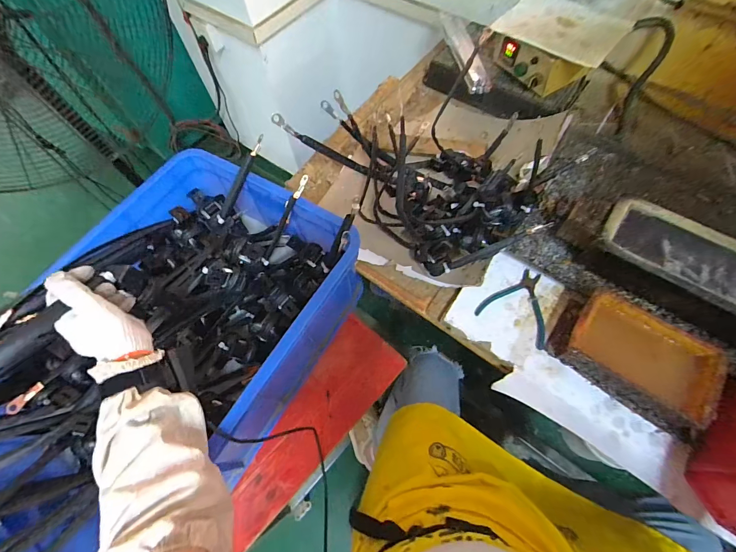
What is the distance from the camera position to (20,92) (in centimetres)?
85.2

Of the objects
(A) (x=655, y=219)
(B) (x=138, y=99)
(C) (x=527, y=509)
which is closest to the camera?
(C) (x=527, y=509)

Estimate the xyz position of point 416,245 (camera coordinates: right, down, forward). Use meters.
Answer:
(0.098, -0.062, 0.679)

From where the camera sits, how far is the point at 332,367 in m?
0.673

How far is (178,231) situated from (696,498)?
925 mm

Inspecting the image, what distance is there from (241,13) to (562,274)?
1.169 m

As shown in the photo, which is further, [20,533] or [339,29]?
[339,29]

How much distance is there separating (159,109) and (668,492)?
2.167 meters

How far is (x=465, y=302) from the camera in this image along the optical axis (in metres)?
0.642

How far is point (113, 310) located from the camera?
394 millimetres

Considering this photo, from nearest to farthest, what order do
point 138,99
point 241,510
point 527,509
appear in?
point 527,509 → point 241,510 → point 138,99

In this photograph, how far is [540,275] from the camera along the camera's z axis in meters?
0.660

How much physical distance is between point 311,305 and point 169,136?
1.700 metres

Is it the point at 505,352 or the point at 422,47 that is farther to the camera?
the point at 422,47

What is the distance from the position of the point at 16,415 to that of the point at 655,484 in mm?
972

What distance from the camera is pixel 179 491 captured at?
0.325 metres

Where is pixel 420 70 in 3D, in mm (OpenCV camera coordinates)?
(148, -587, 956)

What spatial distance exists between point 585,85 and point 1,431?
1408 millimetres

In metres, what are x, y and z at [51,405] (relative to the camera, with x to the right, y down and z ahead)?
(-0.506, 0.207, 0.536)

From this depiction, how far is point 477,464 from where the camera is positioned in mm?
604

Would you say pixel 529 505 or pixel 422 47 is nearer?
pixel 529 505

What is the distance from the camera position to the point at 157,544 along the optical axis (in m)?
0.292

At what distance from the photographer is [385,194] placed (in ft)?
2.537
